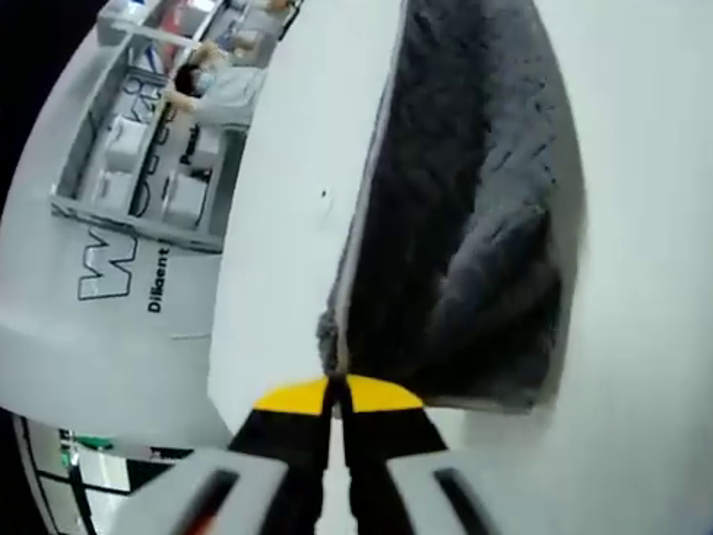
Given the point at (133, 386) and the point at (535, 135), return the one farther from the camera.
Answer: the point at (133, 386)
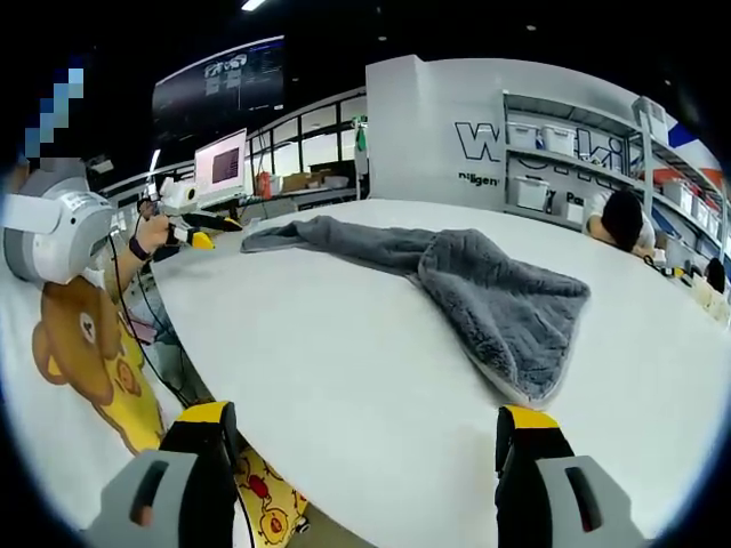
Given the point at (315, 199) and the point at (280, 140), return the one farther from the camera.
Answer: the point at (280, 140)
